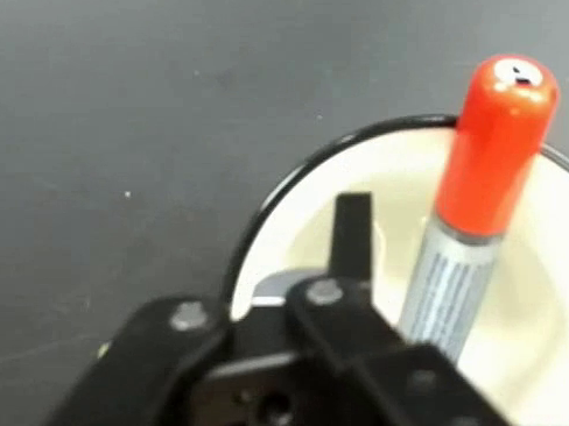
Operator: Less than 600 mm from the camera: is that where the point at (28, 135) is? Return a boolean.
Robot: True
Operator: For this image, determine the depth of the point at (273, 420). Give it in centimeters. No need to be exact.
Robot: About 12 cm from the camera.
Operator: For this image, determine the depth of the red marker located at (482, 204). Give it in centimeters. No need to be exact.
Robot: Around 17 cm.
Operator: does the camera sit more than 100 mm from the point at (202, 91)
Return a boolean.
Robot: True
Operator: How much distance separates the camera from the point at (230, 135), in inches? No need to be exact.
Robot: Approximately 11 in.
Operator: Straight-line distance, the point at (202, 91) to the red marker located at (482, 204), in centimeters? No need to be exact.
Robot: Around 12 cm.
